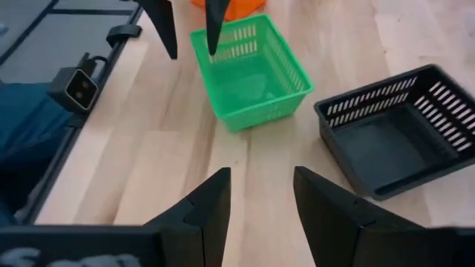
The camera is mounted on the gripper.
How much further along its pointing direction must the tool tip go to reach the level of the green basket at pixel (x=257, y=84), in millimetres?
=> 245
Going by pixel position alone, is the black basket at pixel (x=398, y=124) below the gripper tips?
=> No.
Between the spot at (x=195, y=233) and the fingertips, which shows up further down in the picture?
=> The spot at (x=195, y=233).
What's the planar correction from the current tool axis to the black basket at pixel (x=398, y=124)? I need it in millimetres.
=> right 181, then down 34
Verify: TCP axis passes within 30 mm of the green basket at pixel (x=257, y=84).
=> Yes.
